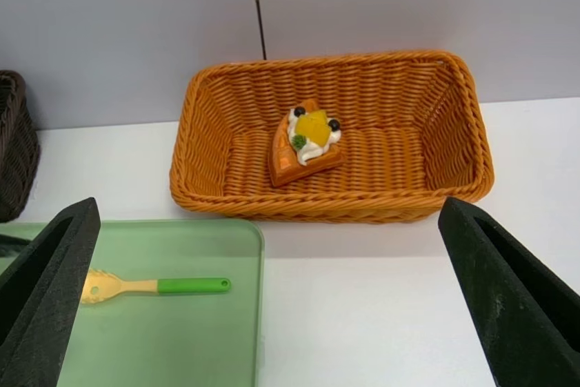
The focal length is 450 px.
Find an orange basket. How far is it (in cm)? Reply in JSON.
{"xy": [398, 96], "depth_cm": 50.2}
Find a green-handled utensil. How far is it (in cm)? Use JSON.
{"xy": [104, 285], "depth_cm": 48.1}
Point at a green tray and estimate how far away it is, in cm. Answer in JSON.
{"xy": [156, 385], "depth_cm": 42.7}
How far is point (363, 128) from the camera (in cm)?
53.5
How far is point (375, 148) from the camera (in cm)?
51.6
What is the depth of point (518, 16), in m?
0.439
